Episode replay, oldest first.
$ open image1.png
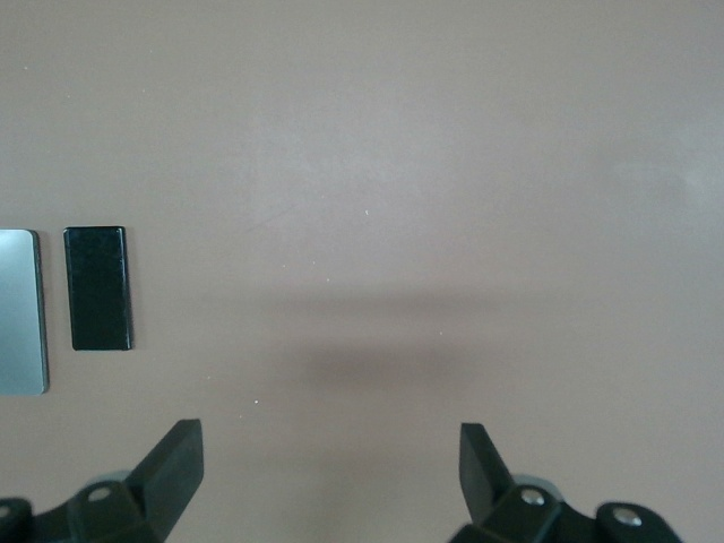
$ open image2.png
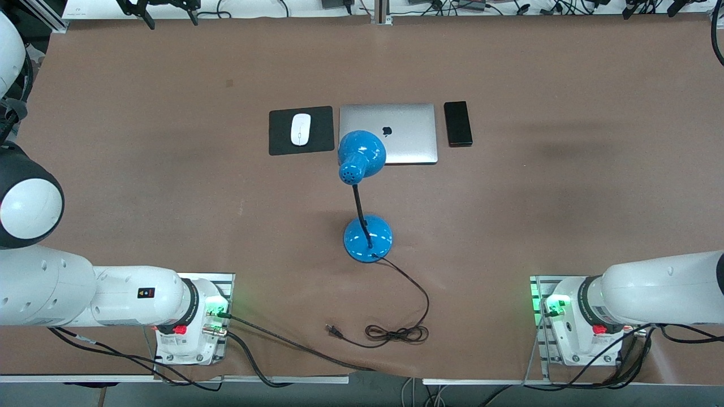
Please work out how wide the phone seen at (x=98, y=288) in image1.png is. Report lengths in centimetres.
Best guess: 7.9 centimetres.
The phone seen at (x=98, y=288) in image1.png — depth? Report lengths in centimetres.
The camera is 54.9 centimetres from the phone seen at (x=98, y=288) in image1.png.
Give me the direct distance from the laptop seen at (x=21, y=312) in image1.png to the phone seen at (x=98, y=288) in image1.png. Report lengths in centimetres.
Close to 10.0 centimetres.
